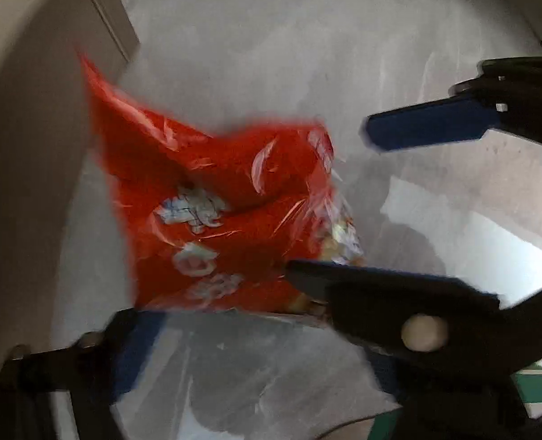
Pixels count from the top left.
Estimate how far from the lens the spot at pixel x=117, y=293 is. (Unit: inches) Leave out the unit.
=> 4.1
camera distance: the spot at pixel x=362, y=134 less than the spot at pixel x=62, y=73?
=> no
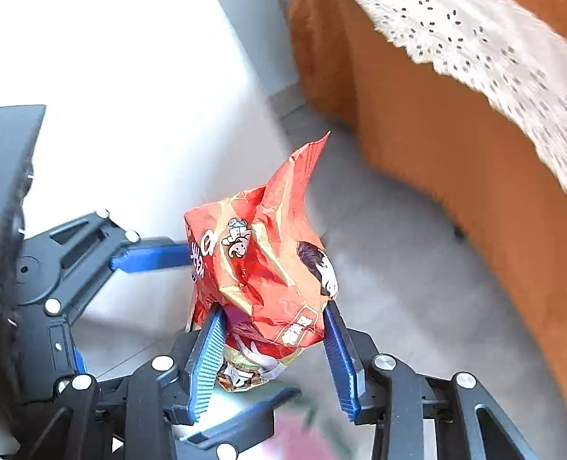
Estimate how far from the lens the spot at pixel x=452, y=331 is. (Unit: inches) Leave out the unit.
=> 13.8
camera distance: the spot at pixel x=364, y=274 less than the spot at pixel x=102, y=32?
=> no
